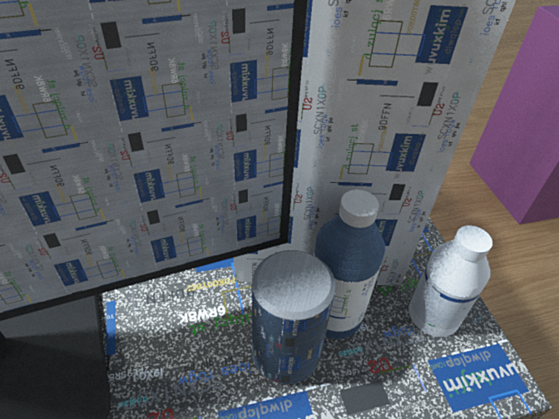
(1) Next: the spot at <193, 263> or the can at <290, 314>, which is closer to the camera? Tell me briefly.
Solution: Going with the can at <290, 314>.
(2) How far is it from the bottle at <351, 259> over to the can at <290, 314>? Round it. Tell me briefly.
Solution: About 3 in.
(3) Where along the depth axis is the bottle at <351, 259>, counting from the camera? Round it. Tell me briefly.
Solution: Close to 15 in.
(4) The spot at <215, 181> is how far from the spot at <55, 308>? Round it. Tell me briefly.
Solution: I get 9 in.
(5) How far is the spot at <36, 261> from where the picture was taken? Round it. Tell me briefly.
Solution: Close to 13 in.
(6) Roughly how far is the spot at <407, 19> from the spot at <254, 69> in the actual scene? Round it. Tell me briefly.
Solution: approx 4 in
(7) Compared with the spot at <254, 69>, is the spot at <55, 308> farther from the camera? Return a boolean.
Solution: True
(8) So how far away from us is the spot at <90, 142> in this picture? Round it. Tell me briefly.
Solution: 11 in, roughly.
